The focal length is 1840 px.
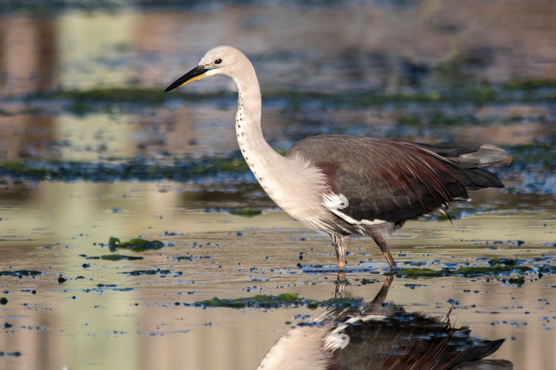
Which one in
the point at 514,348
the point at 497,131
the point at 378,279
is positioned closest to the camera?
the point at 514,348

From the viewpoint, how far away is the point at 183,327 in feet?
40.0

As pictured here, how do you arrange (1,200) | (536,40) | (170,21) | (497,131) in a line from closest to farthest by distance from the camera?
(1,200) < (497,131) < (536,40) < (170,21)

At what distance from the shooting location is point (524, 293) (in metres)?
13.6

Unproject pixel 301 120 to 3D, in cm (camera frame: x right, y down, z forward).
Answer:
(39, -109, 3106)

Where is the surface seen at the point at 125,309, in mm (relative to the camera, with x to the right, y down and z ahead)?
(-1093, 894, 13172)

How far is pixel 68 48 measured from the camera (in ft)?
166

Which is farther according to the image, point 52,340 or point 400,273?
point 400,273

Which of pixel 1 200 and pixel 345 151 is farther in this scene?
pixel 1 200

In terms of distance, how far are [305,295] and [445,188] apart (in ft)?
7.79

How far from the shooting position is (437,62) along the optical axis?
44.2 metres

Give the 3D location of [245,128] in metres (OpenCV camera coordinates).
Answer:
(-0.26, -0.46, 14.93)

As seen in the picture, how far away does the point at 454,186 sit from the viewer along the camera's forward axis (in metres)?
15.7

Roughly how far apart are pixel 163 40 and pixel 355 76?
41.7ft

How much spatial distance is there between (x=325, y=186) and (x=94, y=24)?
45.2 meters

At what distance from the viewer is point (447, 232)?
18078mm

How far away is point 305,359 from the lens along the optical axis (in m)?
11.2

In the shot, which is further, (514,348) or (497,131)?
(497,131)

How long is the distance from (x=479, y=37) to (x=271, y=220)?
35.2 meters

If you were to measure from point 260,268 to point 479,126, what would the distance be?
1425cm

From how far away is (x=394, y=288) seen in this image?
14078 mm

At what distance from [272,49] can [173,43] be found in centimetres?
419

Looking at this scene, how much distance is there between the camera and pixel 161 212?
20078 mm
